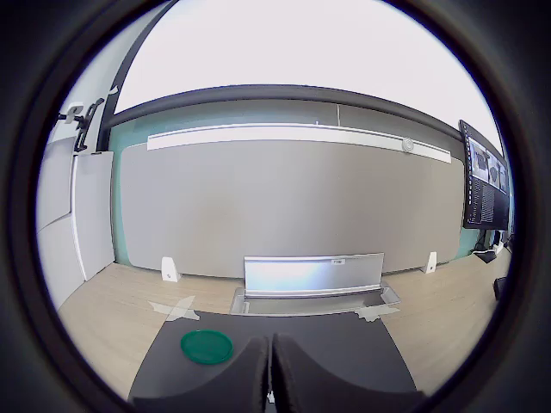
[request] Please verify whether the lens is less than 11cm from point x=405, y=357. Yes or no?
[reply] no
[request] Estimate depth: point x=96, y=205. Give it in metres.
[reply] 0.460m
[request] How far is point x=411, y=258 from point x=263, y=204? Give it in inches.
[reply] 15.7in
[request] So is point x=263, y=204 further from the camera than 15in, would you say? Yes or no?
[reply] yes
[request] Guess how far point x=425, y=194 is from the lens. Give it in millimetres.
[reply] 487mm
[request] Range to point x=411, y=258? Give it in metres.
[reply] 0.525m
